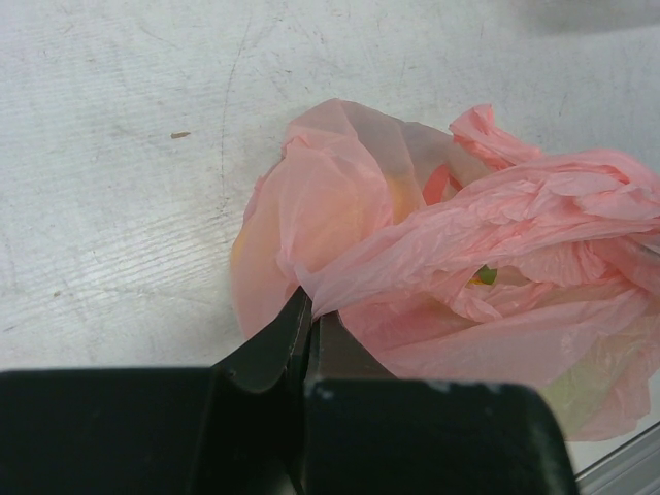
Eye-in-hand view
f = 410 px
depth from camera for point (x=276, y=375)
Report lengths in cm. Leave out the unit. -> 7
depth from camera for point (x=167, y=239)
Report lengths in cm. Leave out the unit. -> 26
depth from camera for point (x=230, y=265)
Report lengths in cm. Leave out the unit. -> 27
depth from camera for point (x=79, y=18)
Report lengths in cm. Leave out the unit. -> 26
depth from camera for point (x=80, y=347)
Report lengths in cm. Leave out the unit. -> 24
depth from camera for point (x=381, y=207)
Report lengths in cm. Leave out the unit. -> 17
